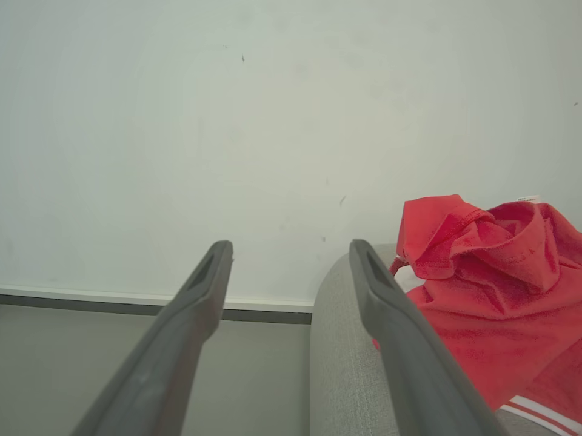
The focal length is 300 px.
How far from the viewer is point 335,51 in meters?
0.47

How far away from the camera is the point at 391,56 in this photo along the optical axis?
467 millimetres

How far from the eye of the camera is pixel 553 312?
19.9 cm

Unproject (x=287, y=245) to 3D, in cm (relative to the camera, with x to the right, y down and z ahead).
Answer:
(-0.7, 5.9, 62.9)

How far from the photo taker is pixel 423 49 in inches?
18.05

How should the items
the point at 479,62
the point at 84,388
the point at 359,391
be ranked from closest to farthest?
the point at 359,391 → the point at 479,62 → the point at 84,388

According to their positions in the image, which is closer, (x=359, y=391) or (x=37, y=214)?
(x=359, y=391)

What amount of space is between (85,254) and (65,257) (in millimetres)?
60

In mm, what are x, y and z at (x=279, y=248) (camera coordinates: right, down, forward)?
(-25, 66, 634)

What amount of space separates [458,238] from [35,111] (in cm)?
72.2

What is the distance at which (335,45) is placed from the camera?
46.8cm

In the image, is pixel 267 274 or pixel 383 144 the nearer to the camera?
pixel 383 144

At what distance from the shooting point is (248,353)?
25.86 inches

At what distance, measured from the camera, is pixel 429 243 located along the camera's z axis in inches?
9.53

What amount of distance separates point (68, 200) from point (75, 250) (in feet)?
0.43

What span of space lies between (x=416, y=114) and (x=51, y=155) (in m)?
0.69

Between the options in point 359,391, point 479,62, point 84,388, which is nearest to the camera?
point 359,391

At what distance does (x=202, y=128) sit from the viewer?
0.54 metres

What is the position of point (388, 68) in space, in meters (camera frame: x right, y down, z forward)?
(0.155, -0.237, 0.474)

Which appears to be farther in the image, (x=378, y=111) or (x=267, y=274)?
(x=267, y=274)

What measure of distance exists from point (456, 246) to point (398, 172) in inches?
14.07

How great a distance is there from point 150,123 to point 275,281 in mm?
403

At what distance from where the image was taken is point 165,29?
0.48 meters
